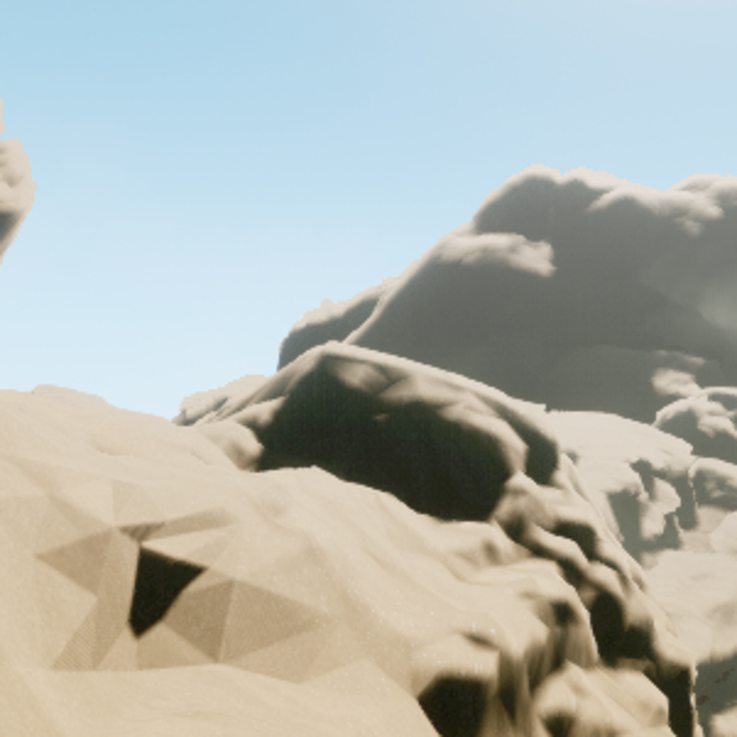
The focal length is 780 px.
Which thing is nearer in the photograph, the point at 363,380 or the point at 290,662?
the point at 290,662

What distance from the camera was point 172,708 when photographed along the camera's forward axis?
3.96m

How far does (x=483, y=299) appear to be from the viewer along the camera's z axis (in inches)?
3055

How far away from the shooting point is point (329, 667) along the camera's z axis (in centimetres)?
508

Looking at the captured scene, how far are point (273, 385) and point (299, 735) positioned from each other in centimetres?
609

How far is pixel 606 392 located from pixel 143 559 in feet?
222

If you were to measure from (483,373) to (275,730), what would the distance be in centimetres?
6866

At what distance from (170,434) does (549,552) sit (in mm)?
4317

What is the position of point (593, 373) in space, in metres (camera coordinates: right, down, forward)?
(20.93, 0.60, 71.09)

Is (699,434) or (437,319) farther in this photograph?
(437,319)

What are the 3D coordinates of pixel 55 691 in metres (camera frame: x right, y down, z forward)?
(-1.47, 1.54, 3.78)

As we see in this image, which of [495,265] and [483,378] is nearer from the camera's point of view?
[483,378]

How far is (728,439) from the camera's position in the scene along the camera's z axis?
182ft

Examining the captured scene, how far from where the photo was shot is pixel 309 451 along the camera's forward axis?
8799 millimetres

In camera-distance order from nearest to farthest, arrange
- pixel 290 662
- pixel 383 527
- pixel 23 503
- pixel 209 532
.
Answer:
pixel 23 503 → pixel 290 662 → pixel 209 532 → pixel 383 527

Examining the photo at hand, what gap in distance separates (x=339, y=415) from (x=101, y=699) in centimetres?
527

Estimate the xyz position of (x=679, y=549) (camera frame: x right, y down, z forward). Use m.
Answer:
(16.74, 9.78, 40.93)

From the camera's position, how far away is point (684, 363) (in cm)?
6734

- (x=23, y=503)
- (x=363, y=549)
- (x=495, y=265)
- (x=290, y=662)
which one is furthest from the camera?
(x=495, y=265)

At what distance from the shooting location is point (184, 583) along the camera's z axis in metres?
4.88

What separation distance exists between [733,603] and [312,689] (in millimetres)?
37129

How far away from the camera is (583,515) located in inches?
363

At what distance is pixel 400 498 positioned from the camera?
8416 millimetres
